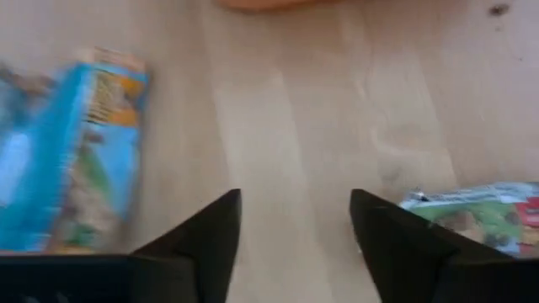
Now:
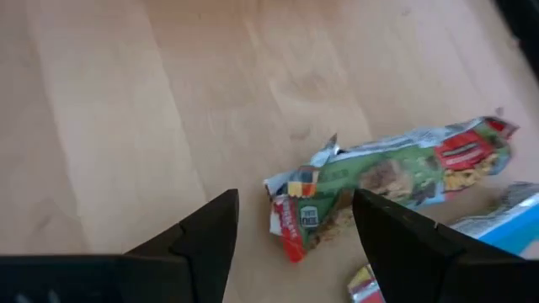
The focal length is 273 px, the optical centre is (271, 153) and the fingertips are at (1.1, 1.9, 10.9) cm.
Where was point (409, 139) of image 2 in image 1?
[490, 194]
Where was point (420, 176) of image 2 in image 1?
[495, 228]
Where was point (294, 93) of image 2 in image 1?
[390, 140]
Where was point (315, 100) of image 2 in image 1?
[407, 147]
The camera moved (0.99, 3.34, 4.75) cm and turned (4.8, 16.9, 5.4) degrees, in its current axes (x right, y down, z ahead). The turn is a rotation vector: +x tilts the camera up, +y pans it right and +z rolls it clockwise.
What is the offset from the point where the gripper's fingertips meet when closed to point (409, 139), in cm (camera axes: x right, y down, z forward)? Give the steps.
Match in image 1: (490, 194)
Lens distortion: small
Corrected for the turn = (490, 194) rotated by (-4.8, -16.9, -5.4) degrees = (385, 195)
Disparity in y = 195 - 139 = 56 px
Pixels from centre = 195 - 153 = 42 px
Depth = (focal length × move down - pixels from centre × move ahead) / disparity = (273 × 3.34 - 42 × 4.75) / 56 = (911.82 - 199.5) / 56 = 712.32 / 56 = 12.7 cm
Right of the camera = (x - centre x) × depth / focal length = (409 - 271) × 12.7 / 273 = 6.4 cm
Down from the camera = (y - centre y) × depth / focal length = (139 - 153) × 12.7 / 273 = -0.7 cm
From the fingertips = (right, down, depth) - fingertips = (6.4, -0.7, 12.7) - (1.1, 1.9, 10.9) = (5.3, -2.6, 1.8) cm
Is that point where the fingertips would close? no
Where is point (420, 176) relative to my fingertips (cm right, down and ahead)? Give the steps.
Match in image 1: (495, 228)
Lens distortion: small
Corrected for the turn = (495, 228) rotated by (-4.8, -16.9, -5.4) degrees = (393, 223)
Disparity in y = 223 - 176 = 47 px
Pixels from centre = 223 - 153 = 70 px
Depth = (focal length × move down - pixels from centre × move ahead) / disparity = (273 × 3.34 - 70 × 4.75) / 47 = (911.82 - 332.5) / 47 = 579.32 / 47 = 12.3 cm
Right of the camera = (x - centre x) × depth / focal length = (420 - 271) × 12.3 / 273 = 6.7 cm
Down from the camera = (y - centre y) × depth / focal length = (176 - 153) × 12.3 / 273 = 1.0 cm
From the fingertips = (right, down, depth) - fingertips = (6.7, 1.0, 12.3) - (1.1, 1.9, 10.9) = (5.6, -0.9, 1.4) cm
Is that point where the fingertips would close? no
